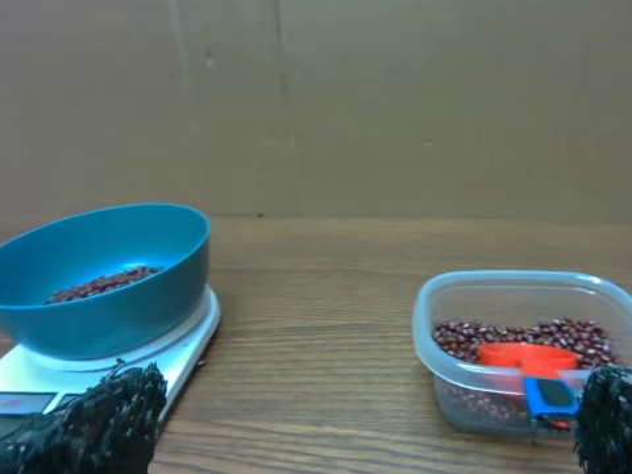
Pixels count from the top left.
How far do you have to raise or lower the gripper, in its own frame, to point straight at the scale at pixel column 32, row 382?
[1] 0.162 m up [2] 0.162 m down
[2]

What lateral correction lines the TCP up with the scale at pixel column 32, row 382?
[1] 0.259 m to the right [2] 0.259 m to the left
[2]

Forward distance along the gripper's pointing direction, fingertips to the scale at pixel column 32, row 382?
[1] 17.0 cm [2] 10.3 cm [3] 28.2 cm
[1]

